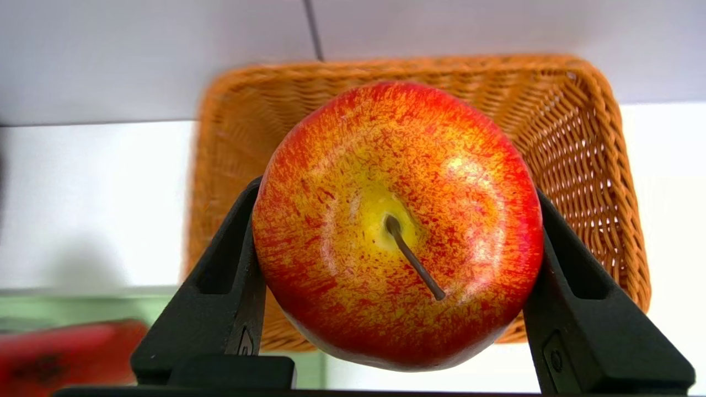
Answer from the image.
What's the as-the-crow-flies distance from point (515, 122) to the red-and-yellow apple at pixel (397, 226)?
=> 26.8 centimeters
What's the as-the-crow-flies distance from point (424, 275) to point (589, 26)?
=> 25.3 centimeters
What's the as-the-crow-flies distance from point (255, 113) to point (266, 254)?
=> 22.9 centimeters
